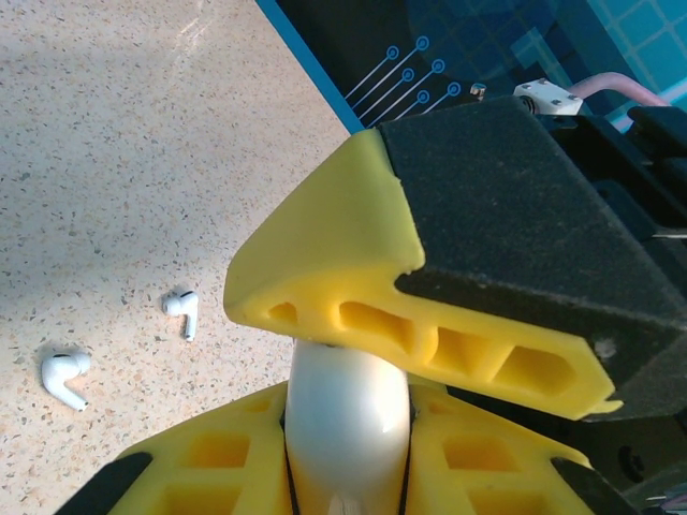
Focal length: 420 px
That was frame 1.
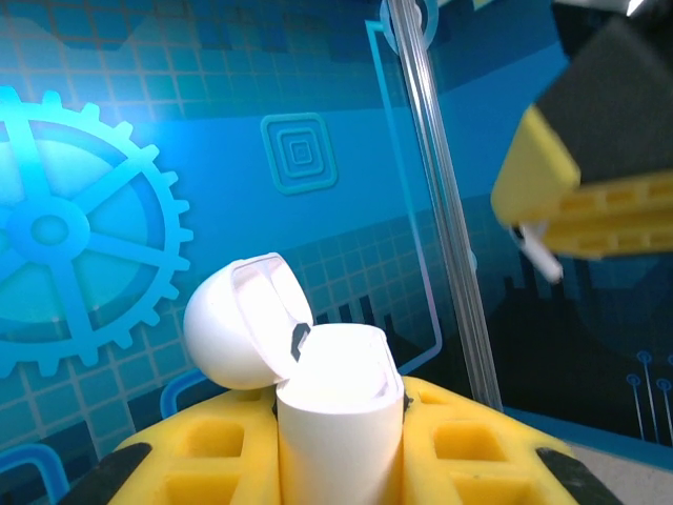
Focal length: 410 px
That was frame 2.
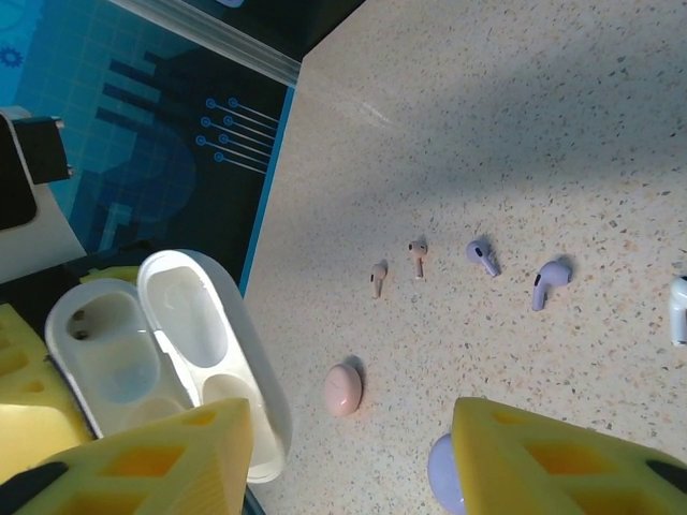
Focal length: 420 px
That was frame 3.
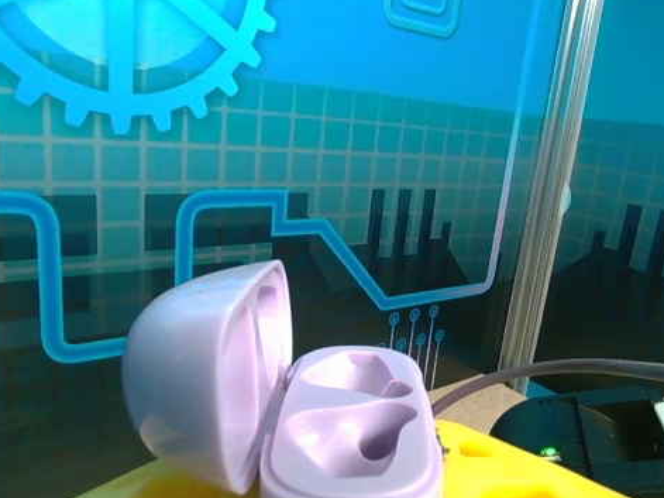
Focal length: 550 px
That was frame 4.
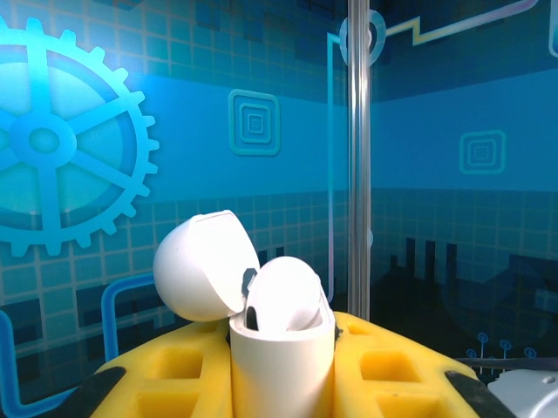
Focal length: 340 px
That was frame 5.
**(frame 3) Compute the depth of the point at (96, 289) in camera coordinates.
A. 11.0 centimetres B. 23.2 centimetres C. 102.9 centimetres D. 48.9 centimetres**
A. 11.0 centimetres

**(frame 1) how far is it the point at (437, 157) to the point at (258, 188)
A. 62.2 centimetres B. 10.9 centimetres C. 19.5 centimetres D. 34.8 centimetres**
D. 34.8 centimetres

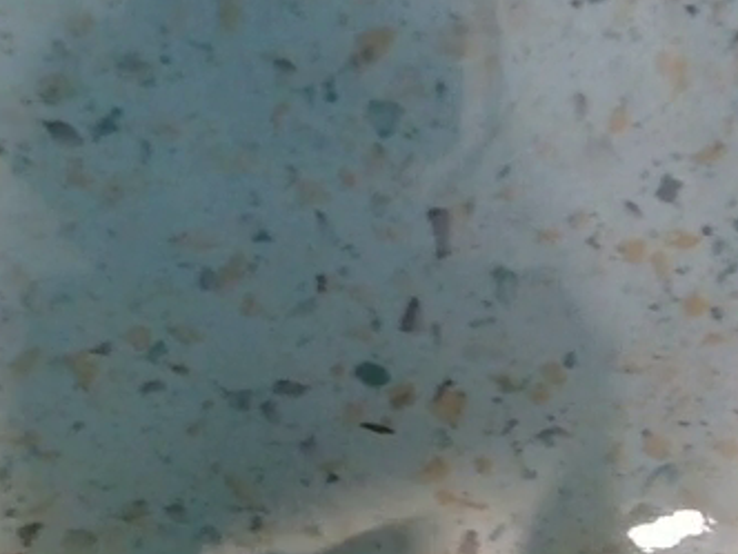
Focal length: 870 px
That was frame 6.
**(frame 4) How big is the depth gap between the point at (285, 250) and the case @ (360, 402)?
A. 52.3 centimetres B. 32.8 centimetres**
A. 52.3 centimetres

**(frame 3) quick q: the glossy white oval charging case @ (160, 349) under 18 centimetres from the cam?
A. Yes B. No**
A. Yes

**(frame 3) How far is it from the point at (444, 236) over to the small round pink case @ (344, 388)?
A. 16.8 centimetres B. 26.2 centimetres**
A. 16.8 centimetres

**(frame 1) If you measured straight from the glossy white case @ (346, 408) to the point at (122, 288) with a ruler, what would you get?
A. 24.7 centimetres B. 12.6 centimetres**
A. 24.7 centimetres

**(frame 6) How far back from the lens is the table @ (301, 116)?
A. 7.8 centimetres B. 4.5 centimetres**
A. 7.8 centimetres

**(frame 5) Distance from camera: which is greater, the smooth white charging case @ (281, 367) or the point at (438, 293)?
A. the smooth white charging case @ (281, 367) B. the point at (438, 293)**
B. the point at (438, 293)

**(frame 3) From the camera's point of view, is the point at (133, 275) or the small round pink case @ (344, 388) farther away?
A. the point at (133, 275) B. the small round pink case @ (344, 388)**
B. the small round pink case @ (344, 388)

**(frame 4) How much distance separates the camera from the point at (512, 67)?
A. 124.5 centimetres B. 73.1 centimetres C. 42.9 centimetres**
B. 73.1 centimetres

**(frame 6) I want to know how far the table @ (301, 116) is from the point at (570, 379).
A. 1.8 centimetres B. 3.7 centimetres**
B. 3.7 centimetres

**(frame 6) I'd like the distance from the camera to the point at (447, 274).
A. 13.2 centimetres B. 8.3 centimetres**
B. 8.3 centimetres

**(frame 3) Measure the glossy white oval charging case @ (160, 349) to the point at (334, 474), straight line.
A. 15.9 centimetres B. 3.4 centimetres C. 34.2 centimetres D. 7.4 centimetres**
C. 34.2 centimetres

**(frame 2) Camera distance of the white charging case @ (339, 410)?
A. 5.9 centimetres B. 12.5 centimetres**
A. 5.9 centimetres

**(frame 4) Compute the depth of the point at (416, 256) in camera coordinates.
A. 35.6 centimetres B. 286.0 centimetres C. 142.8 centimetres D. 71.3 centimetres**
D. 71.3 centimetres

